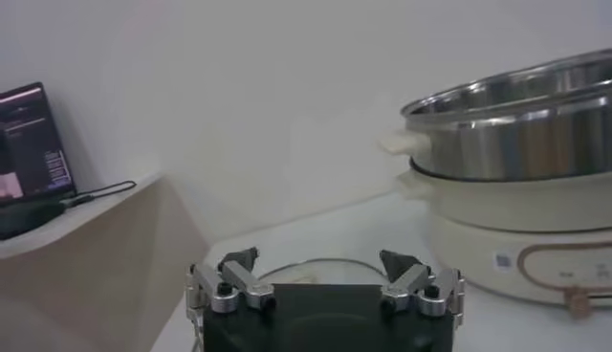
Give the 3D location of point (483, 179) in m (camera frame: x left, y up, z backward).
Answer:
(-0.177, -0.002, -0.314)

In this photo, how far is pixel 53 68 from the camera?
0.692 metres

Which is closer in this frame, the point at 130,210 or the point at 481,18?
the point at 481,18

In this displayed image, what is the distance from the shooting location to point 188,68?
26.84 inches

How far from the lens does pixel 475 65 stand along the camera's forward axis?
0.655 meters

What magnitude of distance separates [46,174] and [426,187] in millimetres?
810

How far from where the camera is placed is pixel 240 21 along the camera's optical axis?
0.652 metres

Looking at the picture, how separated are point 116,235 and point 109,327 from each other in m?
0.281

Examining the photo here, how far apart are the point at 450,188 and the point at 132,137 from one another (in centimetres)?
68.8

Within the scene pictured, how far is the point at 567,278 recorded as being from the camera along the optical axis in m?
0.303

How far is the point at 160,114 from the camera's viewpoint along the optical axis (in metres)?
0.710

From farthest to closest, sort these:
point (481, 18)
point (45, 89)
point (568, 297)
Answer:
point (45, 89)
point (481, 18)
point (568, 297)

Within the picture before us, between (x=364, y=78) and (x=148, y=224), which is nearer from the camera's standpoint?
(x=364, y=78)

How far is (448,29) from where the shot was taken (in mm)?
639

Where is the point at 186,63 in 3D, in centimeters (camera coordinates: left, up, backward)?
(26.2, 24.6, -67.9)

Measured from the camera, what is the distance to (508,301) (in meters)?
0.352

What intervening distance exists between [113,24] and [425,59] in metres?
0.666

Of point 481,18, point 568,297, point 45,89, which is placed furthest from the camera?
point 45,89

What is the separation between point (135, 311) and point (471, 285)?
33.15 inches

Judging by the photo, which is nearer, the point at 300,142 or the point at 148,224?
the point at 300,142

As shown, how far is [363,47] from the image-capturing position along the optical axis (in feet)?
2.153

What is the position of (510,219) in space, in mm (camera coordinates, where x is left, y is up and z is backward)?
(-204, -42, -314)

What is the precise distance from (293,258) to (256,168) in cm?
24.5
